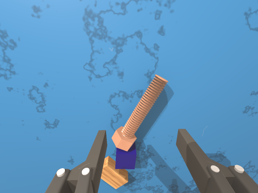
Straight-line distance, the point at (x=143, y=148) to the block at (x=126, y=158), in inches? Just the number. 1.8
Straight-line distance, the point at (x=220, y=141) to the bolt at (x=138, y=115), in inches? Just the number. 6.8
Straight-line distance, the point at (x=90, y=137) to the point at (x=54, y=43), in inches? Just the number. 5.9
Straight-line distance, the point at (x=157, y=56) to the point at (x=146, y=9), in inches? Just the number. 2.2
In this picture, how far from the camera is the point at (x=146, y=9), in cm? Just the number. 14.9
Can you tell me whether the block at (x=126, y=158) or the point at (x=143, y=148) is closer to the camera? block at (x=126, y=158)
